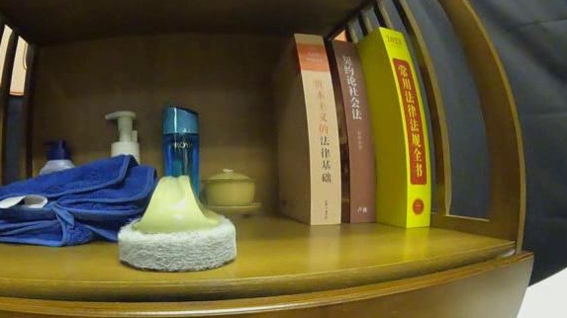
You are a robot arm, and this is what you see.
distant one of the folded blue towel located at (60, 202), the small lidded yellow pot located at (230, 189): The small lidded yellow pot.
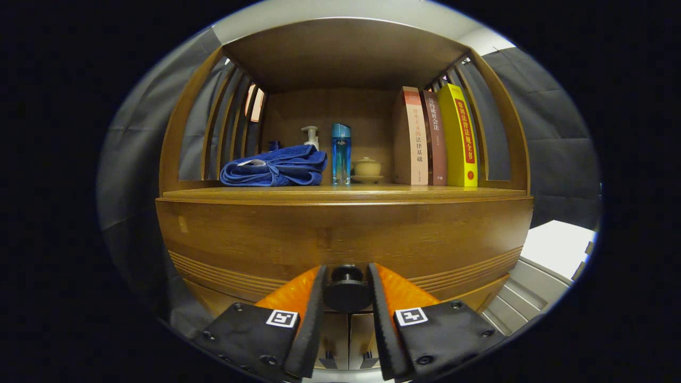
distant one of the pump bottle located at (310, 135), the drawer located at (340, 239): The pump bottle.
